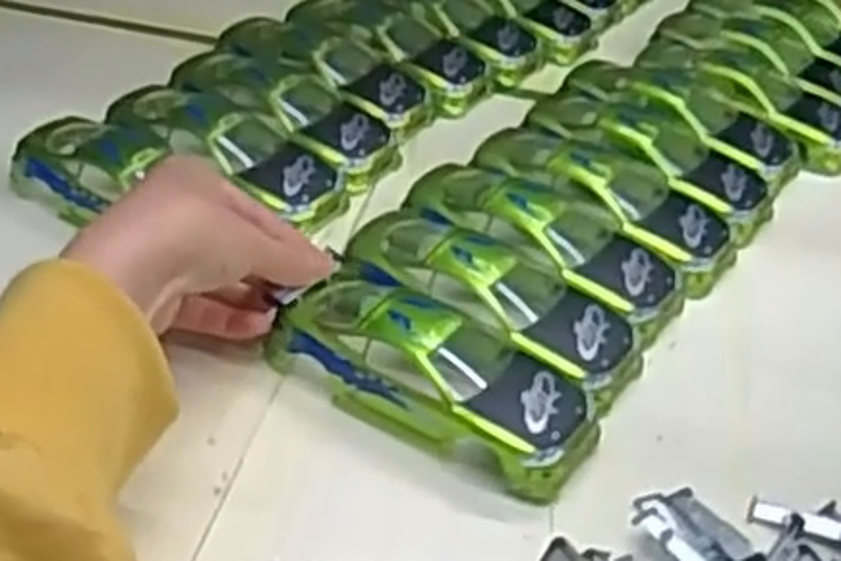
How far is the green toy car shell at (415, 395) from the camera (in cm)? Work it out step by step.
Endpoints: (291, 302), (587, 458)
Physical span ≈ 12.7 cm
Span in the image = √((587 − 291)² + (458 − 302)²) = 335 px
Focal length ≈ 1170 px
Distance from the camera = focal length × physical span ÷ span in the image = 1170 × 12.7 ÷ 335 = 44.4 cm
